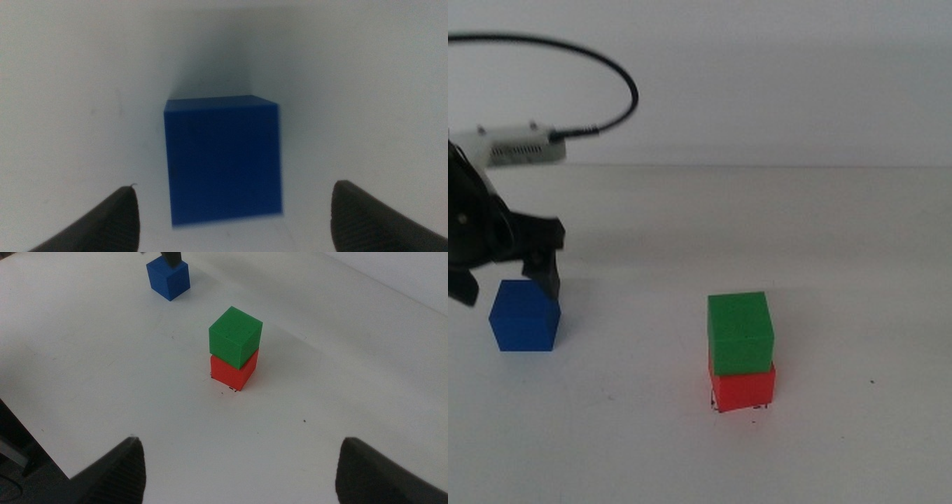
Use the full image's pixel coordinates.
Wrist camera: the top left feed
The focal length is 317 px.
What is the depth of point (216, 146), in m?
0.136
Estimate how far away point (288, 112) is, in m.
0.192
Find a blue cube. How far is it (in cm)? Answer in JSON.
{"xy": [224, 161], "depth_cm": 13.7}
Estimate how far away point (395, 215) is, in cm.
9.0
